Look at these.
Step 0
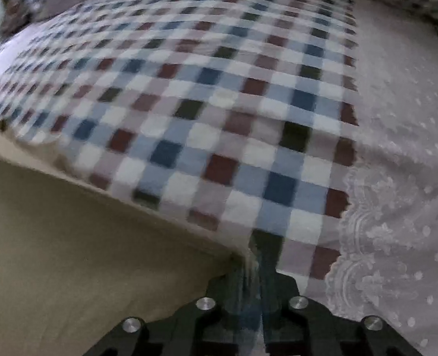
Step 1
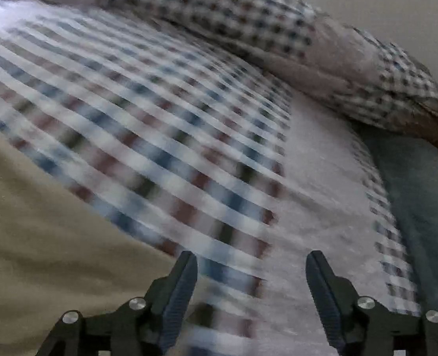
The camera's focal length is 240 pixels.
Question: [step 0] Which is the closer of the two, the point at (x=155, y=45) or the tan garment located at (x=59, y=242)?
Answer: The tan garment located at (x=59, y=242)

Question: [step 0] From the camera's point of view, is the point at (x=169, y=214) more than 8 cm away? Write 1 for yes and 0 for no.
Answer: 1

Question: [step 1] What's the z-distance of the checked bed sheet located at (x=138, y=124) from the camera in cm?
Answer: 29.7 cm

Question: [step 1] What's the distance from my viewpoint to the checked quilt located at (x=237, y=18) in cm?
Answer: 55.6 cm

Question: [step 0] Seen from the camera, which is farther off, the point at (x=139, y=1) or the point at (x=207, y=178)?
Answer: The point at (x=139, y=1)

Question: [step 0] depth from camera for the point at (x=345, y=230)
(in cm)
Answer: 16.2 cm

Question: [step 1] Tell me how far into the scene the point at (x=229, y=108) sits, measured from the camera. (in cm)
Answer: 42.0 cm

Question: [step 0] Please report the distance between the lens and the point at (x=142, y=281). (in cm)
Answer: 15.4 cm

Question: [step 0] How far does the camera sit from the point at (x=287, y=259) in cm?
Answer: 15.8 cm

